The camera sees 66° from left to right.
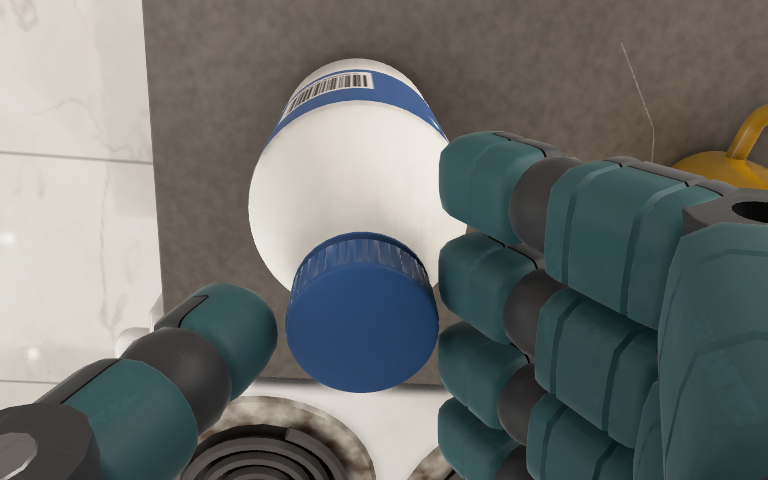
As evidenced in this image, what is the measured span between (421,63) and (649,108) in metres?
0.145

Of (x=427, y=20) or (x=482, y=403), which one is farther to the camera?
(x=427, y=20)

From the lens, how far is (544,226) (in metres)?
0.125

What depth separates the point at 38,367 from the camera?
4.894ft

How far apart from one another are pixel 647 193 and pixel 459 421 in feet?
0.332

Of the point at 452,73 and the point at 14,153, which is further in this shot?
the point at 14,153

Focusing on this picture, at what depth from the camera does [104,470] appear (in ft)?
0.367

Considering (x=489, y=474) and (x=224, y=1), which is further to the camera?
(x=224, y=1)

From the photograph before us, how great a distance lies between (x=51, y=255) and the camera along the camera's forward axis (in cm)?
136.7

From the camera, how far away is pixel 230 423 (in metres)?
0.444

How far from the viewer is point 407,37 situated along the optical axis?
1.112 feet

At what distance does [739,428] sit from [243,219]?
351 mm

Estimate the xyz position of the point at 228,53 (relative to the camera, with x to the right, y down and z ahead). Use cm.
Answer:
(-9.0, -10.7, 33.8)

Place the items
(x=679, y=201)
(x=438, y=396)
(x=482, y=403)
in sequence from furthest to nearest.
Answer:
1. (x=438, y=396)
2. (x=482, y=403)
3. (x=679, y=201)

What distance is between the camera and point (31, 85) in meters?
1.209

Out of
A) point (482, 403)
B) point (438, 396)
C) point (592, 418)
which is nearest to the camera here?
point (592, 418)

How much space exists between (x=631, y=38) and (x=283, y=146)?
0.239 metres

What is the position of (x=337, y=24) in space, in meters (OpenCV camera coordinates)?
(-0.027, -0.123, 0.334)

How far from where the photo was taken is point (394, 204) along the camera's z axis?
191mm

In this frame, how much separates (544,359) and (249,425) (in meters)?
0.363

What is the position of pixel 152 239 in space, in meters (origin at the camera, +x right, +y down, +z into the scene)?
(-0.538, -0.001, 1.362)

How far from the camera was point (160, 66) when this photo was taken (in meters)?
0.339

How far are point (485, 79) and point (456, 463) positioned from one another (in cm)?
24.0
